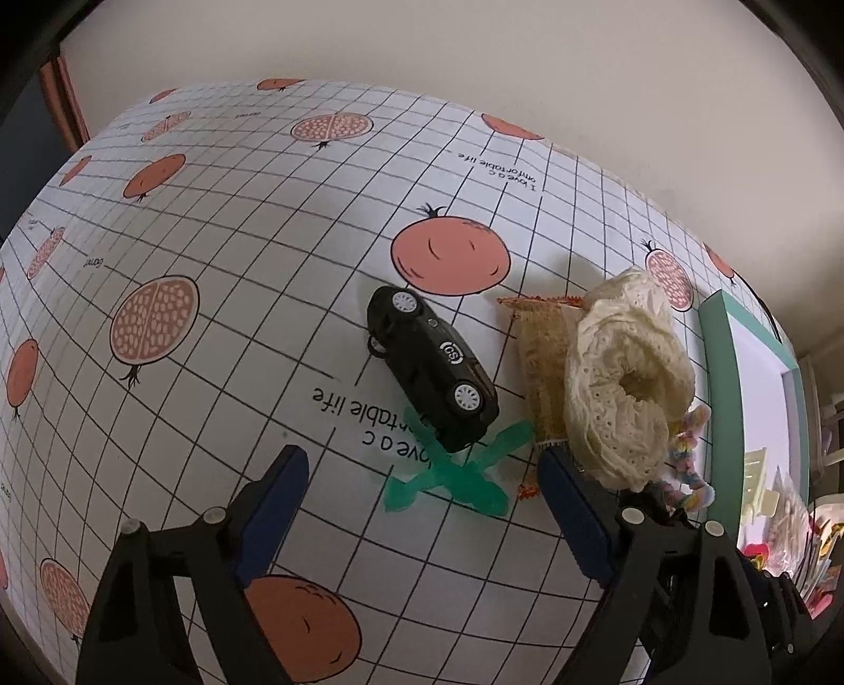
1. How wide does the hand have to open to take the black toy car?
It measures about 3.3 cm.
2. depth of the black toy car
It's roughly 12.1 cm from the lens.
3. Please estimate the real-world length of the black toy car, taking its longest visible dimension.
I'd put the black toy car at 7.3 cm.
